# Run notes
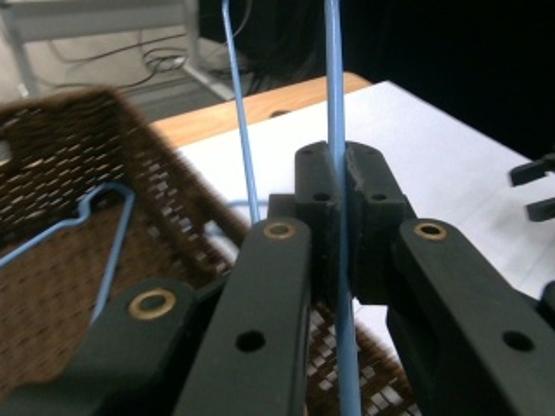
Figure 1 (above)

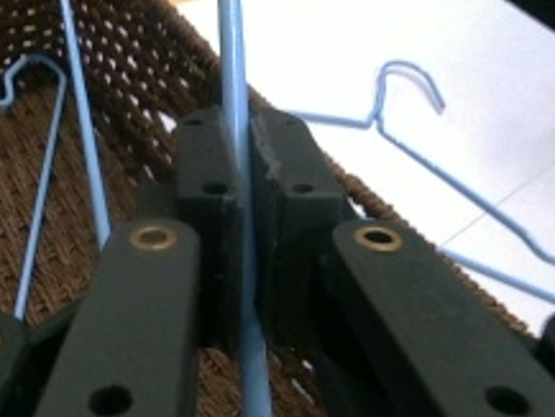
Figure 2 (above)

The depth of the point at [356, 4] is 57.8 centimetres.
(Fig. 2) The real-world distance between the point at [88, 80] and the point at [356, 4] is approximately 33.4 centimetres.
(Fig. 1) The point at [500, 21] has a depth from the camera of 94.2 centimetres.
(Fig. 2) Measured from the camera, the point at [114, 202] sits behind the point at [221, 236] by 23.0 centimetres.
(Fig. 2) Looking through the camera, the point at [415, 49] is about 55.0 centimetres away.
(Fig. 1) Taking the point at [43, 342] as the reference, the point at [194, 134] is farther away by 25.9 centimetres.
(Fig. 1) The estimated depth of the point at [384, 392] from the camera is 19.2 centimetres.
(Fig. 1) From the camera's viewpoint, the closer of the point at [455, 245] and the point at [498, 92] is the point at [455, 245].
